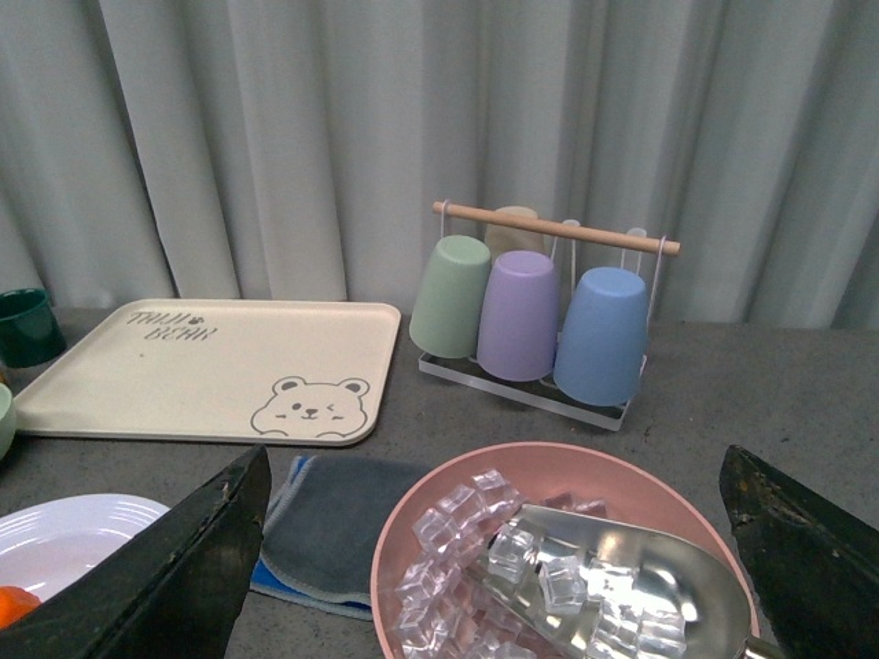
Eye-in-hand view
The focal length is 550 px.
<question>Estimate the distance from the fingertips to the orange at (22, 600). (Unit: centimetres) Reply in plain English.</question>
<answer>From the end effector fingertips to the orange at (22, 600) it is 37.4 centimetres.</answer>
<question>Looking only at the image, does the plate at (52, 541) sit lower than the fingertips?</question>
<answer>Yes.</answer>
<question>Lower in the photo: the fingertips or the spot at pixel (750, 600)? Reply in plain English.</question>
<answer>The spot at pixel (750, 600) is lower in the photo.</answer>
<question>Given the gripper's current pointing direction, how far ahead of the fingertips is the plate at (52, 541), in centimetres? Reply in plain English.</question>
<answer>The approach depth from the fingertips to the plate at (52, 541) is about 19.6 centimetres.</answer>
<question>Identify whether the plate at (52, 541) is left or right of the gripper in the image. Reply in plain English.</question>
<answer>Aligning the TCP with the plate at (52, 541) requires a shift to the left.</answer>
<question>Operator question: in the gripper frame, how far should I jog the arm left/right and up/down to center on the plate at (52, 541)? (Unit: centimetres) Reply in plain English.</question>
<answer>In gripper coordinates, pointing the fingers straight at the plate at (52, 541) calls for a shift of 29.8 centimetres left and 26.5 centimetres down.</answer>
